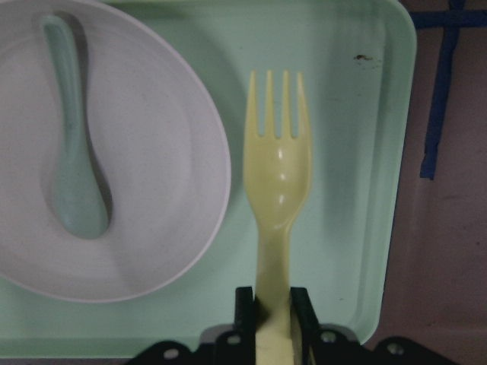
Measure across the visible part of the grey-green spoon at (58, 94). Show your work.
Physical size ≈ 14.4 cm
Edge pixels: (44, 16), (85, 238)
Size in pixels = √((85 − 44)² + (238 − 16)²) = 226 px
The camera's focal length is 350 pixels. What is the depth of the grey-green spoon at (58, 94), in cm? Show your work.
Depth = focal length × physical size ÷ size in pixels = 350 × 14.4 ÷ 226 = 22.3 cm
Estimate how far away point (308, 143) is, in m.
0.161
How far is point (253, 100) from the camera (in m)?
0.169
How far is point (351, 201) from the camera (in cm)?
25.0
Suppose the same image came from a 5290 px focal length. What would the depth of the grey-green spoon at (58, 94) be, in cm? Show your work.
Depth = focal length × physical size ÷ size in pixels = 5290 × 14.4 ÷ 226 = 337.1 cm
